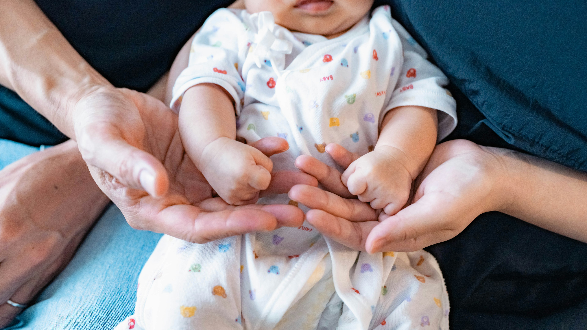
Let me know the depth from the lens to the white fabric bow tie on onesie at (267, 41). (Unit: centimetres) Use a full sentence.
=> The camera is separated from the white fabric bow tie on onesie at (267, 41) by 30.1 centimetres.
